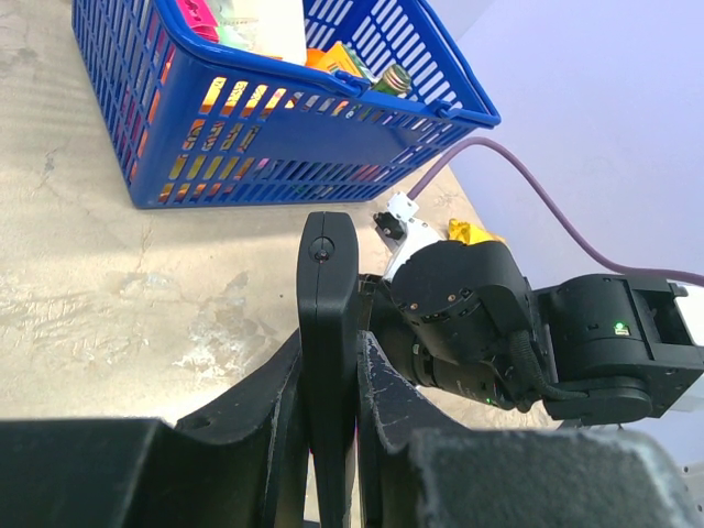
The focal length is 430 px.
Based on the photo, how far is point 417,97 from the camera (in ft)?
1.829

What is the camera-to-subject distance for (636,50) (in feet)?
2.147

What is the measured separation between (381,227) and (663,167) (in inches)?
21.55

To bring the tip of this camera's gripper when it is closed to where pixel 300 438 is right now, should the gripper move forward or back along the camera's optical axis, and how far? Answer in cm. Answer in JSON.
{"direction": "back", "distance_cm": 5.2}

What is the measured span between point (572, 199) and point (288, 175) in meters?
0.540

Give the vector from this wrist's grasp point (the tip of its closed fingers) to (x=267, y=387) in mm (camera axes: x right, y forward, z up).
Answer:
(-11, -56, -2)

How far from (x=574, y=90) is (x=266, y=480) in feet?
2.715

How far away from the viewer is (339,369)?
0.096m

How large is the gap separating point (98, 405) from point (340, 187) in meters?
0.342

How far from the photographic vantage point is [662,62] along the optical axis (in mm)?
634

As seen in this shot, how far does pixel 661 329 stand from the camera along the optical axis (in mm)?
245

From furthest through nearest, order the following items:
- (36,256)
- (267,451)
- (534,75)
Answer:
1. (534,75)
2. (36,256)
3. (267,451)

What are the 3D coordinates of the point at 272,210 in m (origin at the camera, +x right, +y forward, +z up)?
(-0.100, 0.496, 0.066)

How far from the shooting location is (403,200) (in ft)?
1.157

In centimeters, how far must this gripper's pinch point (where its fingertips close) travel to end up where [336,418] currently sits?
4.3

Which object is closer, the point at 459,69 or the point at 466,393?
the point at 466,393

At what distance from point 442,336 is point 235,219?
294 mm

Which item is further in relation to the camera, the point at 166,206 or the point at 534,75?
the point at 534,75

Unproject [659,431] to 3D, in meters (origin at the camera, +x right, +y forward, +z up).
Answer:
(0.504, 0.710, -0.275)

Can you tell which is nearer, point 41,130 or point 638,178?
point 41,130

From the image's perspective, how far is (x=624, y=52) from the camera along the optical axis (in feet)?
2.181

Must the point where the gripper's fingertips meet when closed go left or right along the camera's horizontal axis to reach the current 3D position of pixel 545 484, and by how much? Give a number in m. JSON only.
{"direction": "right", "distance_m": 0.021}

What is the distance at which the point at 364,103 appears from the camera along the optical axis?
0.341 meters

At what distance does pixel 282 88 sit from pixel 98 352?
0.237 meters

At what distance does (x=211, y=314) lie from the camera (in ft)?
1.276

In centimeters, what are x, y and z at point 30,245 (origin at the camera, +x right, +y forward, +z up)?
(-25.1, 32.3, 1.6)

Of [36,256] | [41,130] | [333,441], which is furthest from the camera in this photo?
[41,130]
